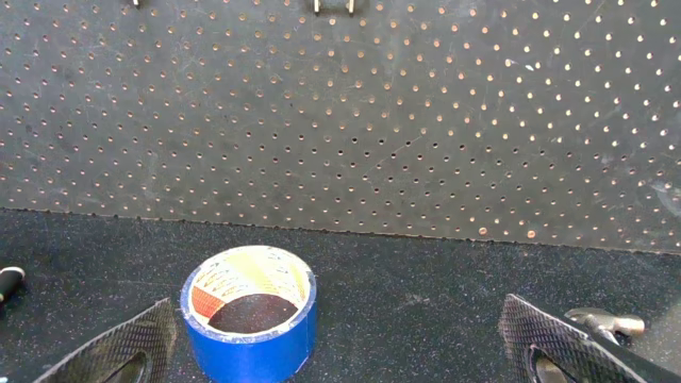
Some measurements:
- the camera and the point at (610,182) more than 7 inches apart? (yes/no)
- Yes.
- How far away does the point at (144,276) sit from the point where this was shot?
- Around 12.3 inches.
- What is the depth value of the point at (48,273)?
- Around 12.3 inches.
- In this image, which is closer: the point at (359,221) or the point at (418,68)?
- The point at (418,68).
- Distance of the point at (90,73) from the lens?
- Around 12.8 inches.
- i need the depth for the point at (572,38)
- Around 11.5 inches.
